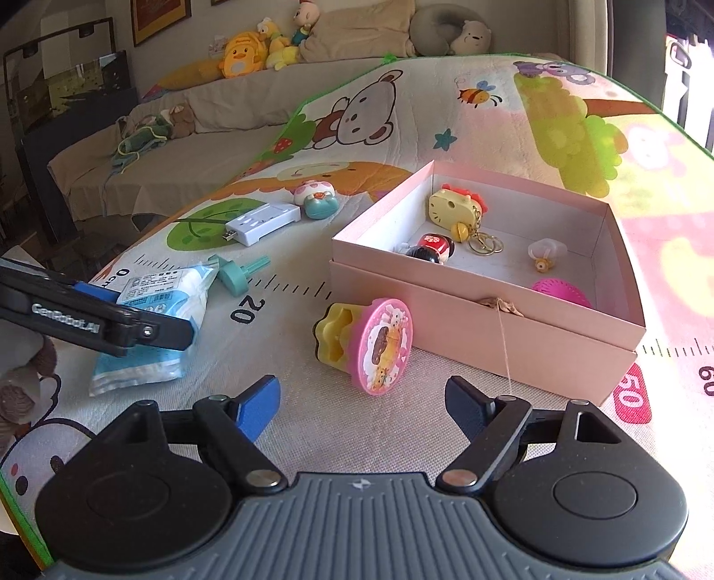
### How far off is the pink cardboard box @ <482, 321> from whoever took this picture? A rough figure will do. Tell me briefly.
Around 18 centimeters.

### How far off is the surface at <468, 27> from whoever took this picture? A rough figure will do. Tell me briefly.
Around 88 centimeters.

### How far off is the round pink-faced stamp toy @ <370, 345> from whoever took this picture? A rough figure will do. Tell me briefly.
Around 17 centimeters.

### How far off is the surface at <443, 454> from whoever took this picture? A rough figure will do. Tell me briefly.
Around 16 centimeters.

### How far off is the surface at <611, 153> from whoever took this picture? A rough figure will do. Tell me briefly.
Around 34 centimeters.

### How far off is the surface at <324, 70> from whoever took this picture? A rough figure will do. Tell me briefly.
Around 109 centimeters.

